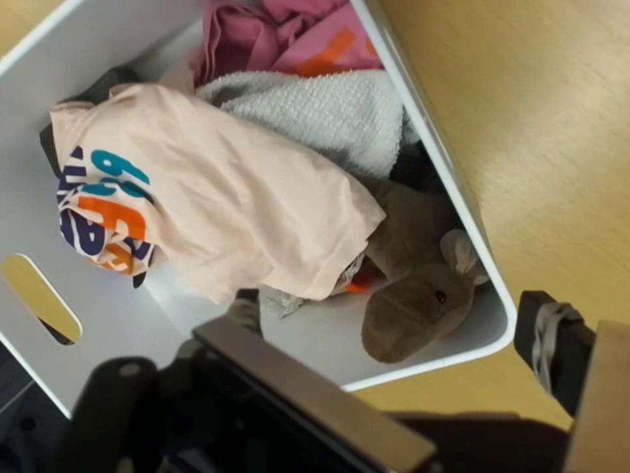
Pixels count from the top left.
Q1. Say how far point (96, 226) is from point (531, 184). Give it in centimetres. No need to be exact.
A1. About 35 centimetres.

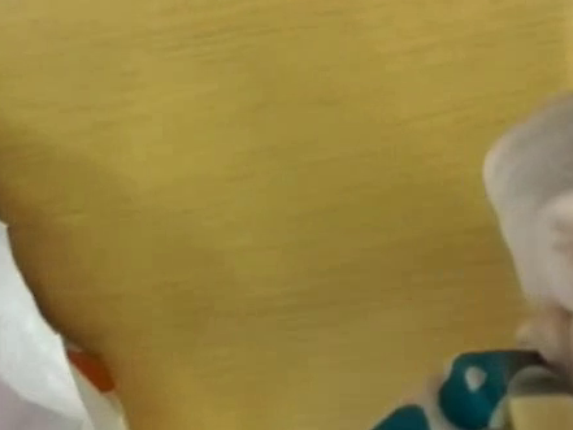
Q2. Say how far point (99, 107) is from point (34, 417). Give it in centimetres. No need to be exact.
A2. About 16 centimetres.

